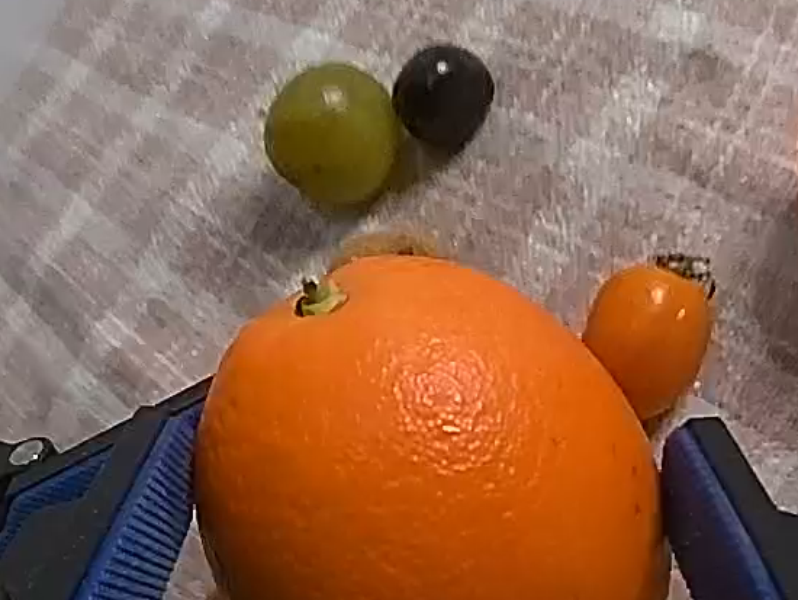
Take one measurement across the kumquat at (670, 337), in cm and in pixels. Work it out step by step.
Actual span ≈ 2.5 cm
Edges: (622, 269), (699, 376)
Span in pixels = sqrt((699 - 622)^2 + (376 - 269)^2) = 132 px
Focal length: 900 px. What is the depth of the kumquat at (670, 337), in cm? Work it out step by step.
Depth = focal length * actual span / span in pixels = 900 * 2.5 / 132 = 17.0 cm
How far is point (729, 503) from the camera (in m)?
0.095
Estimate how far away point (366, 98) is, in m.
0.210
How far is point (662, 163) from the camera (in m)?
0.188
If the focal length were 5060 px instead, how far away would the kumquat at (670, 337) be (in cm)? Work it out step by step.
Depth = focal length * actual span / span in pixels = 5060 * 2.5 / 132 = 95.8 cm
